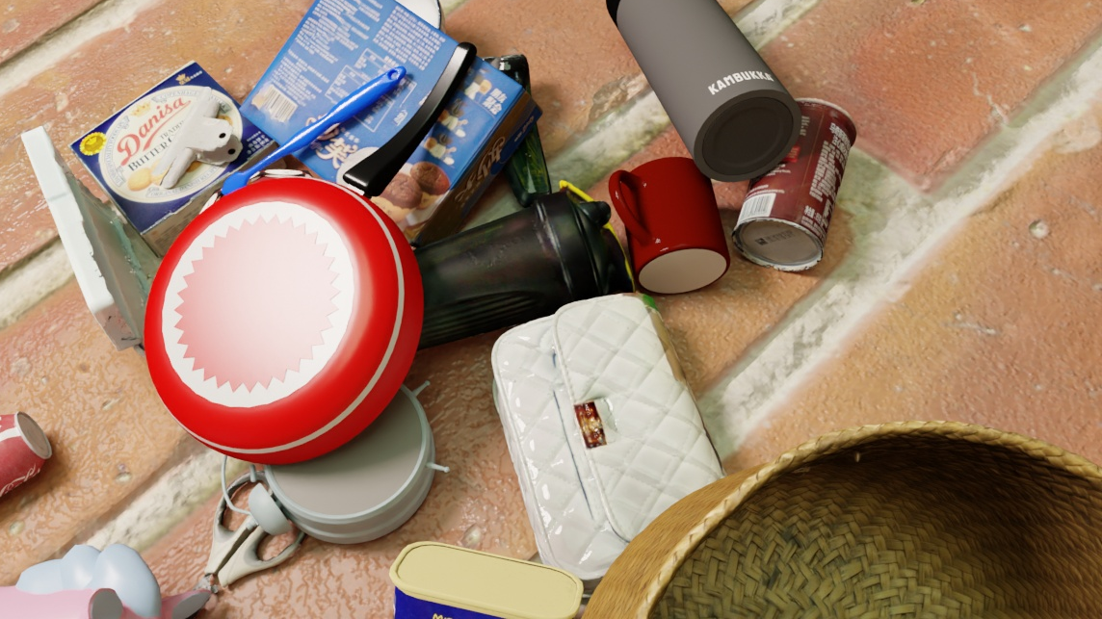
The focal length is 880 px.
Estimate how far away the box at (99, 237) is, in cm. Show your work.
Opposite edges: (43, 127), (131, 347)
Physical span ≈ 19.0 cm
Span in the image = sqrt((131 - 43)^2 + (347 - 127)^2) = 237 px
Depth = focal length * physical span / span in the image = 880 * 19.0 / 237 = 70.5 cm
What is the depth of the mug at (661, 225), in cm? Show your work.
Opposite edges: (650, 160), (689, 292)
Physical span ≈ 10.6 cm
Span in the image = sqrt((689 - 650)^2 + (292 - 160)^2) = 138 px
Depth = focal length * physical span / span in the image = 880 * 10.6 / 138 = 67.6 cm
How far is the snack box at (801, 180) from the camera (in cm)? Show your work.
Opposite edges: (819, 99), (771, 268)
Physical span ≈ 13.9 cm
Span in the image = sqrt((819 - 771)^2 + (268 - 99)^2) = 176 px
Depth = focal length * physical span / span in the image = 880 * 13.9 / 176 = 69.5 cm
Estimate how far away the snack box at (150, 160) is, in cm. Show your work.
Opposite edges: (115, 207), (231, 96)
Physical span ≈ 14.8 cm
Span in the image = sqrt((231 - 115)^2 + (207 - 96)^2) = 161 px
Depth = focal length * physical span / span in the image = 880 * 14.8 / 161 = 80.9 cm
